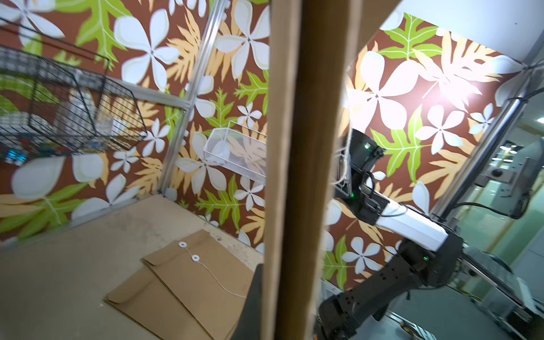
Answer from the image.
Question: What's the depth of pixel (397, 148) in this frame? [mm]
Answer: The camera is 674 millimetres from pixel (397, 148).

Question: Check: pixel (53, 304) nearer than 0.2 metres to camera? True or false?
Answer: false

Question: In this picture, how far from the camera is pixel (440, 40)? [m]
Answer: Looks like 0.602 metres.

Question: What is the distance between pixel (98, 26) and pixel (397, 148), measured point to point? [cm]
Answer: The distance is about 89.3 centimetres.

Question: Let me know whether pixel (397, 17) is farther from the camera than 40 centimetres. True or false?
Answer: true

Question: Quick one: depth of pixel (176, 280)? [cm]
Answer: 51.7 centimetres, roughly.

